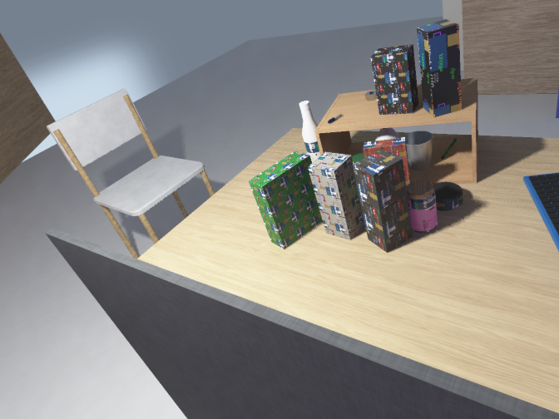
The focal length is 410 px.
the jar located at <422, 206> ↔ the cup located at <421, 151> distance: 26.4 centimetres
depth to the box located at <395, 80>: 101.9 centimetres
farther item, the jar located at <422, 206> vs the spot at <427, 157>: the spot at <427, 157>
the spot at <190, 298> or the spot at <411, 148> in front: the spot at <190, 298>
